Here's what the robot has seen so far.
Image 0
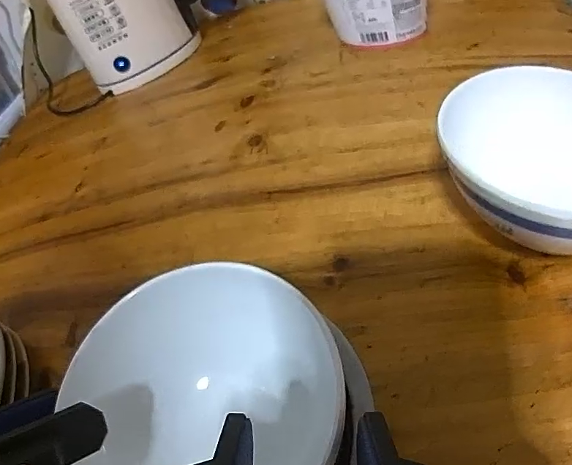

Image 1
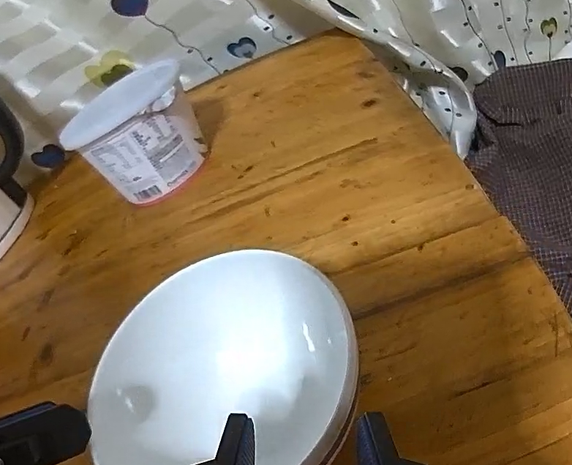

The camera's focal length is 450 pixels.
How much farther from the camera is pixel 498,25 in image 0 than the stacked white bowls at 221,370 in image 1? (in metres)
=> 0.20 meters
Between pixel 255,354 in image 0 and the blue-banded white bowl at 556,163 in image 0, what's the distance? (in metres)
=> Approximately 0.18 meters
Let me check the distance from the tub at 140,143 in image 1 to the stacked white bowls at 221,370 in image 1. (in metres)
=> Approximately 0.22 meters
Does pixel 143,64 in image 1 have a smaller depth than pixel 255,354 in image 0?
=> No
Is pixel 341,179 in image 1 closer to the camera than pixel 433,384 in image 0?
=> No
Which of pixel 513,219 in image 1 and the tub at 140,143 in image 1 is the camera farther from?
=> Pixel 513,219 in image 1
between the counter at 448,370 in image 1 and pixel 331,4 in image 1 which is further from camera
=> Pixel 331,4 in image 1
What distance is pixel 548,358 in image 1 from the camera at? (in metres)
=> Approximately 0.16 meters
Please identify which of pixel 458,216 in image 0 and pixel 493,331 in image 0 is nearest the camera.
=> Pixel 493,331 in image 0
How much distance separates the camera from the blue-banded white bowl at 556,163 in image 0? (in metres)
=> Approximately 0.20 meters
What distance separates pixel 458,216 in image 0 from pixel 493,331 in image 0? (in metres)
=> Approximately 0.07 meters
